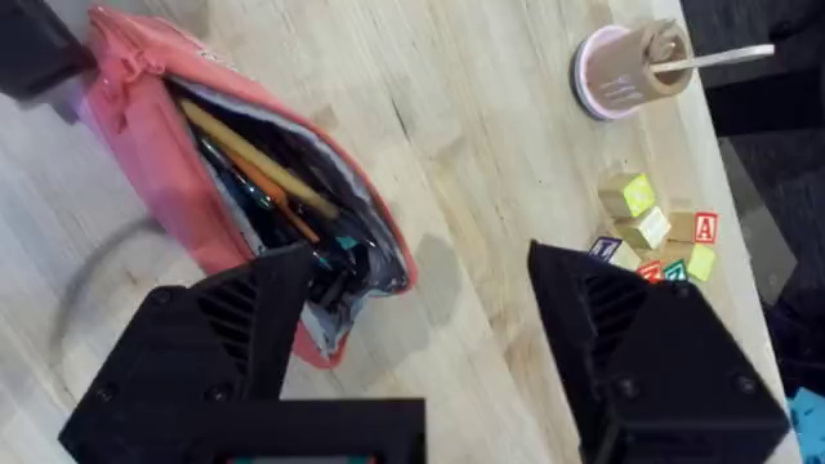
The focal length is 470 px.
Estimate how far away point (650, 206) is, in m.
0.427
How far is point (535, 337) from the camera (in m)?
0.422
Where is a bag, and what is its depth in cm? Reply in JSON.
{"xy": [164, 79], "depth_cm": 22.7}
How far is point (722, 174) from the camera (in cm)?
49.8
